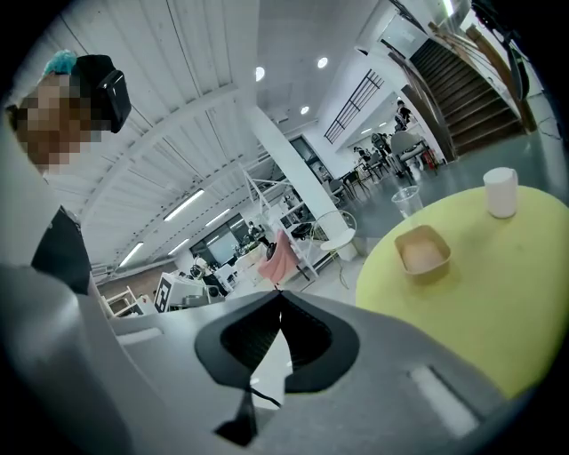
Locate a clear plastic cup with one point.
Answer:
(406, 202)

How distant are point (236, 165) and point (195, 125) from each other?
1560 millimetres

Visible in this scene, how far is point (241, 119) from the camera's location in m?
1.97

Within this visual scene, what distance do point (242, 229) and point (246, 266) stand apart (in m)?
2.14

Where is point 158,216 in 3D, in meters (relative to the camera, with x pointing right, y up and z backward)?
(-3.109, 0.209, -2.708)

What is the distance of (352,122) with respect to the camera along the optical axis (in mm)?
5049

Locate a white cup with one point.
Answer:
[501,192]

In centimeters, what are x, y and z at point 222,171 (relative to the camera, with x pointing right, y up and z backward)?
(-143.8, 129.5, -302.5)

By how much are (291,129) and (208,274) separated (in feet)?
27.01

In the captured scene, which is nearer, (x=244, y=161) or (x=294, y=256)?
(x=294, y=256)

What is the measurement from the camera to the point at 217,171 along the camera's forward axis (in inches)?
117.92

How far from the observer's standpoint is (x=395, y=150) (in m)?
1.44

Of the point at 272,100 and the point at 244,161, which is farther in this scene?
the point at 272,100

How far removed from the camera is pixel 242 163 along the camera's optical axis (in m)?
3.12

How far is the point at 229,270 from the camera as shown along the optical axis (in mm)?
4318

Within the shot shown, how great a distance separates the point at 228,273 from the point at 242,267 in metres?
1.54

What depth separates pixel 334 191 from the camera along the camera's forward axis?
140.77 inches

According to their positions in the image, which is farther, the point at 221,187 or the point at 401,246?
the point at 221,187

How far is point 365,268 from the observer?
362 millimetres
